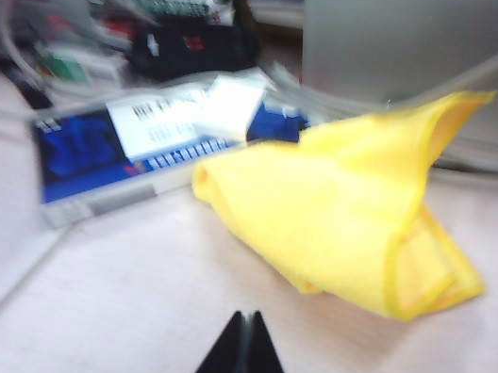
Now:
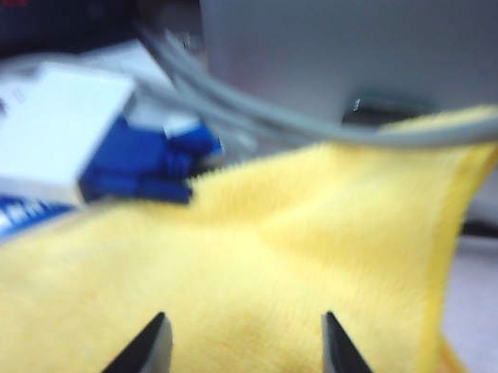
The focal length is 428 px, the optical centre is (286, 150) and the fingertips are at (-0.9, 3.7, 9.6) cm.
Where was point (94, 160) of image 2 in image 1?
[255, 119]
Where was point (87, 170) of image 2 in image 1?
[252, 123]
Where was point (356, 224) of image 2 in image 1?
[380, 150]
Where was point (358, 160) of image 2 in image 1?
[384, 121]
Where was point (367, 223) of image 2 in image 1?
[386, 149]
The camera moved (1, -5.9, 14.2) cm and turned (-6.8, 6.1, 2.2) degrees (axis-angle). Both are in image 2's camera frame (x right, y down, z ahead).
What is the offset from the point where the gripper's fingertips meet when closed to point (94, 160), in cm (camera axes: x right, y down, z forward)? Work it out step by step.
In image 1: (255, 119)
Lens distortion: small
With the camera's turn undone = (255, 119) rotated by (6.8, -6.1, -2.2) degrees = (206, 69)
Shift in x = 206 - 94 = 112 px
Pixels from centre = 206 - 286 = -80 px
Depth = (focal length × move right - pixels from centre × move ahead) / shift = (428 × 1 - (-80) × 14.2) / 112 = (428 - (-1136)) / 112 = 1564 / 112 = 14.0 cm
Right of the camera = (x - centre x) × depth / focal length = (94 - 286) × 14.0 / 428 = -6.3 cm
Down from the camera = (y - centre y) × depth / focal length = (160 - 150) × 14.0 / 428 = 0.3 cm
Offset = (right, down, depth) - fingertips = (-6.3, 0.3, 14.0) - (-0.9, 3.7, 9.6) = (-5.4, -3.4, 4.4) cm
Would the fingertips close on that exact spot? no
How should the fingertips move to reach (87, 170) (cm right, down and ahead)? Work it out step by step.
In image 1: (252, 123)
Lens distortion: small
With the camera's turn undone = (252, 123) rotated by (6.8, -6.1, -2.2) degrees = (203, 73)
Shift in x = 203 - 87 = 116 px
Pixels from centre = 203 - 286 = -83 px
Depth = (focal length × move right - pixels from centre × move ahead) / shift = (428 × 1 - (-83) × 14.2) / 116 = (428 - (-1178.6)) / 116 = 1606.6 / 116 = 13.8 cm
Right of the camera = (x - centre x) × depth / focal length = (87 - 286) × 13.8 / 428 = -6.4 cm
Down from the camera = (y - centre y) × depth / focal length = (170 - 150) × 13.8 / 428 = 0.6 cm
Offset = (right, down, depth) - fingertips = (-6.4, 0.6, 13.8) - (-0.9, 3.7, 9.6) = (-5.5, -3.1, 4.2) cm
Would the fingertips close on that exact spot? no
